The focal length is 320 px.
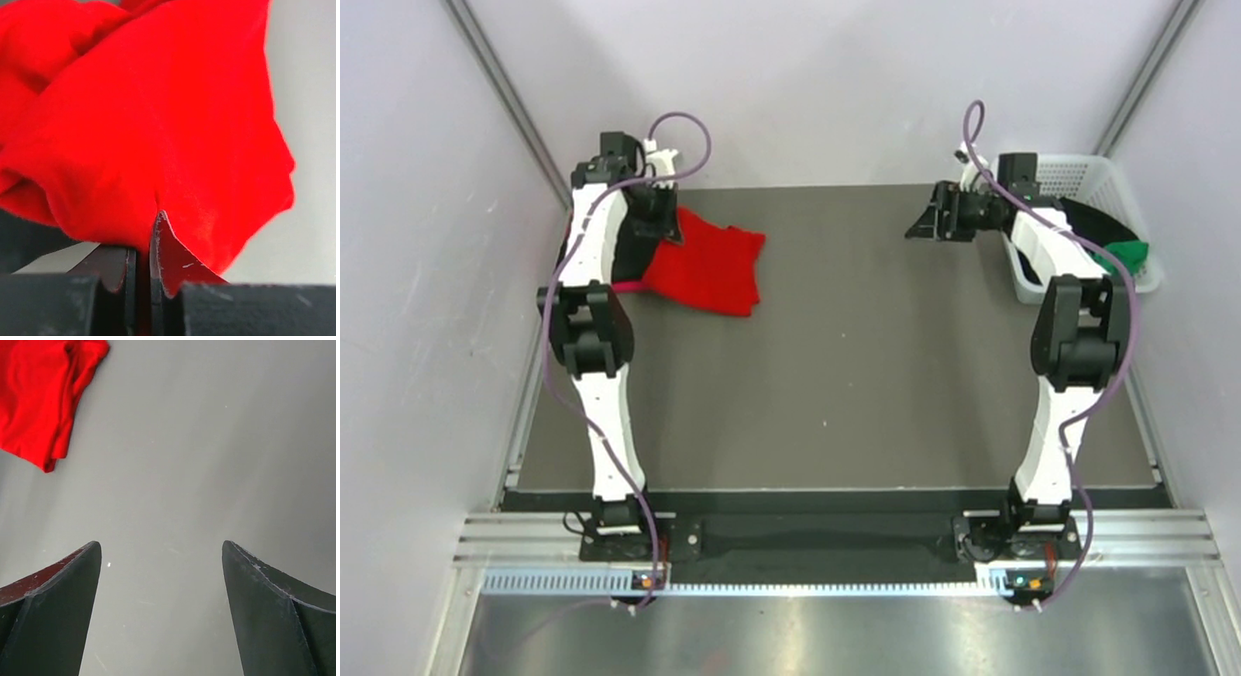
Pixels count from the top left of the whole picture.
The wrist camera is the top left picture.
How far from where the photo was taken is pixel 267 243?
323mm

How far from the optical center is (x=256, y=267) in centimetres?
32.9

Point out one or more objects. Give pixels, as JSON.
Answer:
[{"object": "red cloth", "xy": [138, 119]}]

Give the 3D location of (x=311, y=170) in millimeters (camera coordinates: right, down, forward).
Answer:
(134, 2, 311)

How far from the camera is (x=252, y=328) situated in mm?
31

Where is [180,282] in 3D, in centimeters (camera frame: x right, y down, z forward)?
(0.3, 2.6, 7.1)

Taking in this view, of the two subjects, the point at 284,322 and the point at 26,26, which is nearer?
the point at 284,322

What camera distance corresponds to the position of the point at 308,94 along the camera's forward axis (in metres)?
0.287

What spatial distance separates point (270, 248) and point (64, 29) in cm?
27.0

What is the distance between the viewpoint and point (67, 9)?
0.175 metres

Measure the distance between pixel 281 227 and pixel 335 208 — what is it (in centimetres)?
6.1

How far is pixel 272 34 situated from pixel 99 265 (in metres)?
0.245

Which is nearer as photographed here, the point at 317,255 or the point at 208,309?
the point at 208,309

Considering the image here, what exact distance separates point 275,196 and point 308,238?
0.276ft

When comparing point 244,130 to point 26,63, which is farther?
point 244,130

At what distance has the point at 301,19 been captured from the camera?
26.7cm

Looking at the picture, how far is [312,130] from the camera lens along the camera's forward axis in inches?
11.77

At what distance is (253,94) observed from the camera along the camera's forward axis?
25.4 centimetres
